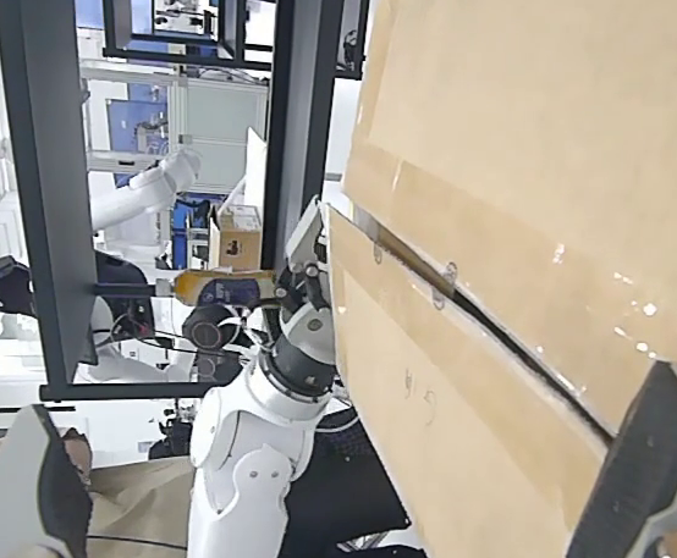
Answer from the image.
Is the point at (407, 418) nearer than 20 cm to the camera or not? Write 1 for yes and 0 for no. 0
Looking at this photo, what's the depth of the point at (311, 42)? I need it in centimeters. 73.5 cm
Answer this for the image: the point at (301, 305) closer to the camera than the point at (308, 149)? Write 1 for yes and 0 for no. 1
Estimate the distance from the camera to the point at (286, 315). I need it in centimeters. 46.0 cm
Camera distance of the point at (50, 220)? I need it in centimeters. 73.9 cm
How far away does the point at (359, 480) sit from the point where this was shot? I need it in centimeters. 100.9 cm
